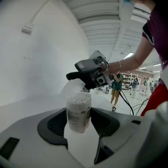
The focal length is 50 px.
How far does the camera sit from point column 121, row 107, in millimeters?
1900
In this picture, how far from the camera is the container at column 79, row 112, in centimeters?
7.4
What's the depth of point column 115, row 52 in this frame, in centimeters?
248.5
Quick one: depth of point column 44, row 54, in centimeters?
34.6
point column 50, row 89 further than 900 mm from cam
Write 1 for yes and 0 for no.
0
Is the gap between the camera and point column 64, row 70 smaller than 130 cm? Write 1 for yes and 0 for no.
1
